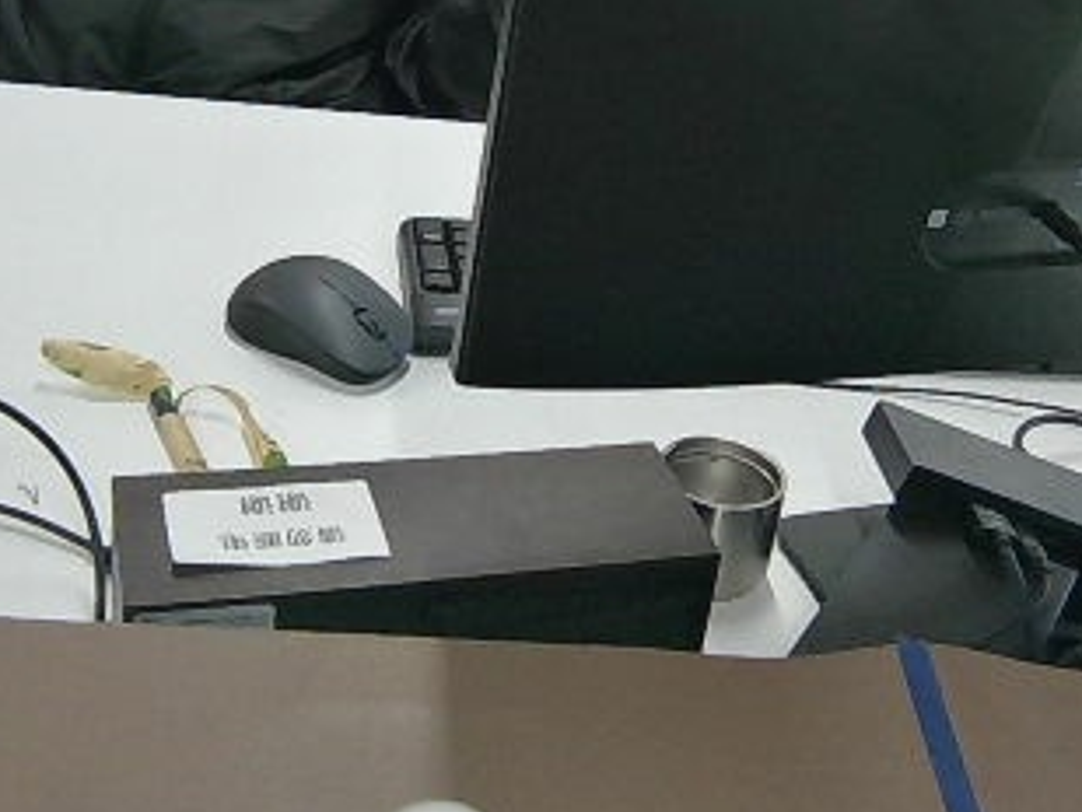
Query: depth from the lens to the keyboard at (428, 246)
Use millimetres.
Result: That's 940 mm.
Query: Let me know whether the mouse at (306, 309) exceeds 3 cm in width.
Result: Yes.
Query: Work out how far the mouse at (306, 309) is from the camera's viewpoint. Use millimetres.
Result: 844 mm.
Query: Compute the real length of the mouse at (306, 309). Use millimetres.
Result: I'd put the mouse at (306, 309) at 97 mm.
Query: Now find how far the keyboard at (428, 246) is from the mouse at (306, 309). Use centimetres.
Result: Close to 11.7 cm.
